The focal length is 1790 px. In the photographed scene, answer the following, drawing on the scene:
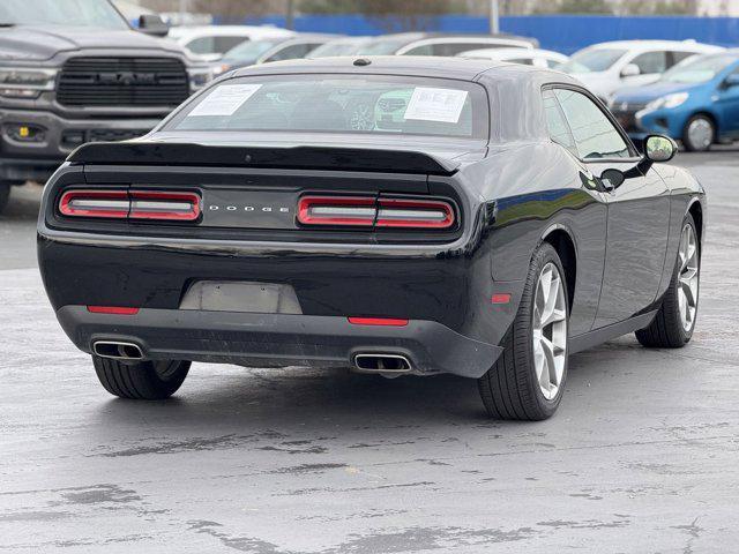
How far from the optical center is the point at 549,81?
27.0 ft

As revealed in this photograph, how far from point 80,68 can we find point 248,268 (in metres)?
9.79

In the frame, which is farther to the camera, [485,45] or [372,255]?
[485,45]

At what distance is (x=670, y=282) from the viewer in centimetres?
910

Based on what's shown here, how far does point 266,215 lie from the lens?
22.1ft

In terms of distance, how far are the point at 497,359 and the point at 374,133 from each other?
113 centimetres

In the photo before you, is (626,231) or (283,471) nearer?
(283,471)

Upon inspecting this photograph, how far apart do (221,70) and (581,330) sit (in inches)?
1022

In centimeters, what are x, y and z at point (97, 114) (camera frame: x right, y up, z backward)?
(-245, 146, -1609)

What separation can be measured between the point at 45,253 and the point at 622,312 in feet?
9.26

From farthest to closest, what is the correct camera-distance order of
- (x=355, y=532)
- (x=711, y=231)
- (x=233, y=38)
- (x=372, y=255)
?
1. (x=233, y=38)
2. (x=711, y=231)
3. (x=372, y=255)
4. (x=355, y=532)

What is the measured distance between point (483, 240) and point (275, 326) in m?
0.85

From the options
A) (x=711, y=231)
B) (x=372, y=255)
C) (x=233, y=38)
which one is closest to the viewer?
(x=372, y=255)

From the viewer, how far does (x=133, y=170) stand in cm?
690

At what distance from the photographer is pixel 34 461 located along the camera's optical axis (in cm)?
664

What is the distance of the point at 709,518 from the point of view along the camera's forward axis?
5730 mm

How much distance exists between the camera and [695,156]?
26797 mm

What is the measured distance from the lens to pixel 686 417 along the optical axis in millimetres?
7539

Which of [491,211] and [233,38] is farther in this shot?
[233,38]

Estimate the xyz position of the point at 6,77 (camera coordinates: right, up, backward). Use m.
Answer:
(-3.21, 1.76, -15.80)

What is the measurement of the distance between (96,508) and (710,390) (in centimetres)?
338

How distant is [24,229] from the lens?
16.0 metres

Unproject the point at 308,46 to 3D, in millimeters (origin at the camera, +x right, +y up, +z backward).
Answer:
(-1302, 4949, -38375)
